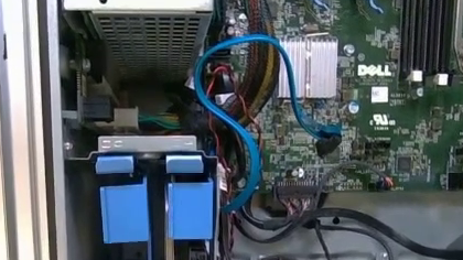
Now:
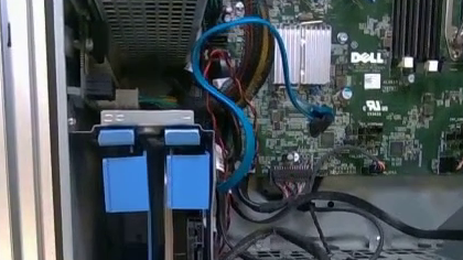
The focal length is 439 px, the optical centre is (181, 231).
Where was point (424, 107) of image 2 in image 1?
[433, 121]
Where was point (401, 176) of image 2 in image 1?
[409, 192]
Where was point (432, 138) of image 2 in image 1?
[441, 153]
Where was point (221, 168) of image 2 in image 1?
[223, 187]
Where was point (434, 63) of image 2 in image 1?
[444, 76]
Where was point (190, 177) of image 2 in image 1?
[192, 206]
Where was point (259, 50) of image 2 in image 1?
[264, 66]
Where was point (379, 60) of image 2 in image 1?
[387, 72]
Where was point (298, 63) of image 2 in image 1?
[303, 76]
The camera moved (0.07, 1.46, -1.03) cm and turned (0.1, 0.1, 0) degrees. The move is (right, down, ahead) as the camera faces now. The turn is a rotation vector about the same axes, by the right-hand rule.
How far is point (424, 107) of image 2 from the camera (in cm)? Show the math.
Match in image 1: (433, 121)
Lens distortion: small
With the camera's turn undone = (433, 121) rotated by (-0.1, -0.1, 0) degrees = (432, 122)
Parallax in y = 122 - 107 = 15 px
Pixels from centre = 122 - 231 = -109 px
Depth = (focal length · move down - pixels from centre · move ahead) / parallax = (439 · 1.46 - (-109) · (-1.03)) / 15 = (640.94 - 112.27) / 15 = 528.67 / 15 = 35.2 cm
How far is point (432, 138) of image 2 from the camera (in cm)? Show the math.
Match in image 1: (441, 153)
Lens distortion: small
With the camera's turn undone = (441, 153) rotated by (-0.1, -0.1, 0) degrees = (440, 154)
Parallax in y = 154 - 138 = 16 px
Pixels from centre = 154 - 231 = -77 px
Depth = (focal length · move down - pixels from centre · move ahead) / parallax = (439 · 1.46 - (-77) · (-1.03)) / 16 = (640.94 - 79.31) / 16 = 561.63 / 16 = 35.1 cm
